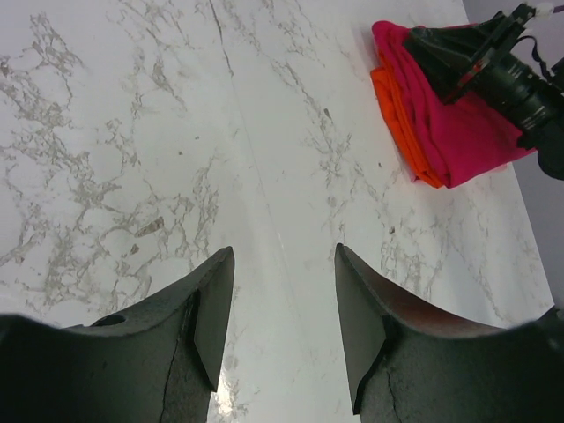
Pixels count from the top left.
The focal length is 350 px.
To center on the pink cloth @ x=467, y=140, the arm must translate right.
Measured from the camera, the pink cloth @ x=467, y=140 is 44.7 centimetres away.
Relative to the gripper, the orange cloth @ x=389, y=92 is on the right.
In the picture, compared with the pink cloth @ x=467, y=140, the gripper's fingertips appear lower.
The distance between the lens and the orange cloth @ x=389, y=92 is 45.1 centimetres.
